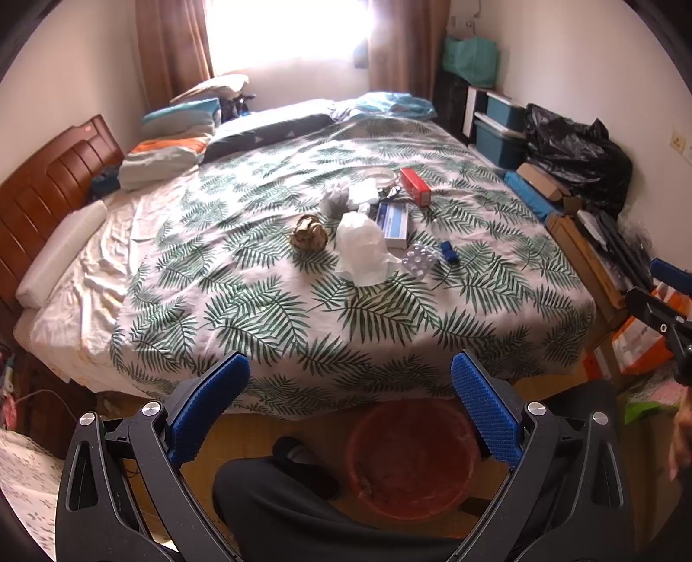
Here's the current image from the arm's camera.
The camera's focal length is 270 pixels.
Query: I'm trying to tell which is farther from the camera, the point at column 315, row 419 or the point at column 257, row 254.
Result: point at column 315, row 419
Query: What's the camera depth reading for the point at column 517, row 329? Report lengths in centimetres. A rough figure will do. Just the number.
Result: 38
Query: Estimate the camera's range to the point at column 387, row 475. Report lengths in centimetres. A rough figure will do. Just the number.
Result: 59
